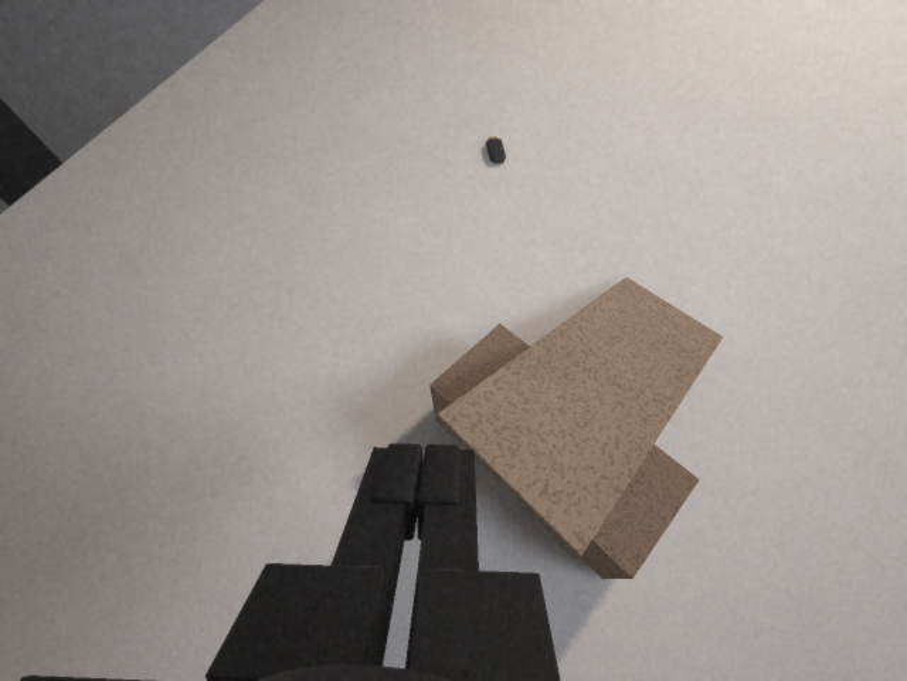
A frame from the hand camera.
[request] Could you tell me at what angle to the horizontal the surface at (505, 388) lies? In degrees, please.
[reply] 20
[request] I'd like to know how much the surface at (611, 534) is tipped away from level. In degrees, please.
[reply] 0
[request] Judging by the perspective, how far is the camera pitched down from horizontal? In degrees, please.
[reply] 58
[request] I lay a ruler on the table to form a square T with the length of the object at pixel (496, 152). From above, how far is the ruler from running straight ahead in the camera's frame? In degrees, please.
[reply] 84
